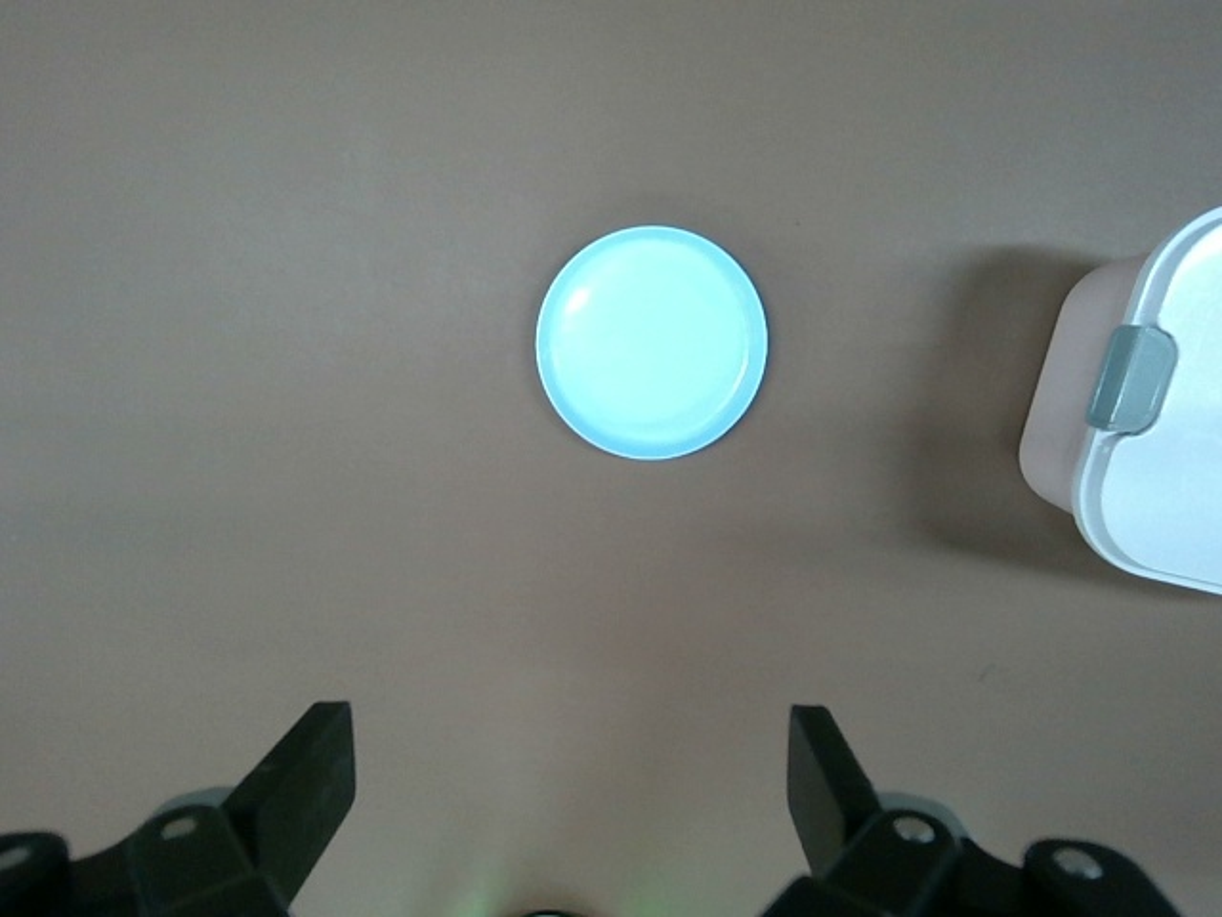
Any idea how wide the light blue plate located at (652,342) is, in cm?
18.5
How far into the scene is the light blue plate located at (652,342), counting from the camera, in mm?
606
